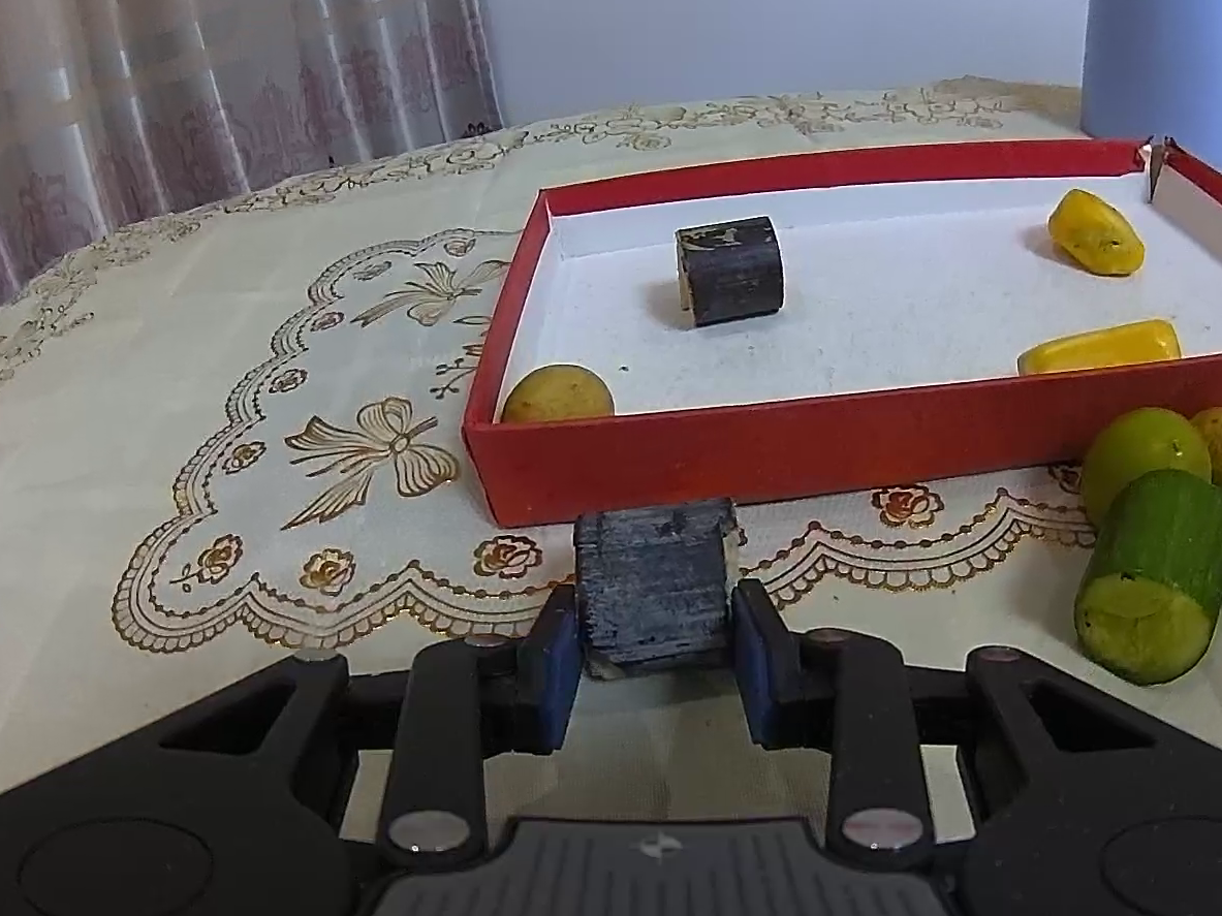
(1) In the image, which direction should the dark chunk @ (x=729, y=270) be nudged to increase its distance from the green fruit @ (x=1149, y=437), right or left?
Solution: Left.
(2) If y coordinates were measured upward from the bottom edge of the photo, which of the dark chunk or the green fruit @ (x=1149, y=437) would have the larger y?
Solution: The dark chunk.
(3) Supposing the image were spun a quarter turn four times, would the green fruit @ (x=1149, y=437) lie to the right or left of the dark chunk?
Solution: Right.
(4) Counting pixel columns from the left edge, does the tray @ (x=925, y=270) come before the middle column?
Solution: No.
(5) Should someone behind the camera, looking the same way, grab the tray @ (x=925, y=270) with their right or left hand to avoid reaching across their body?
Solution: Right.
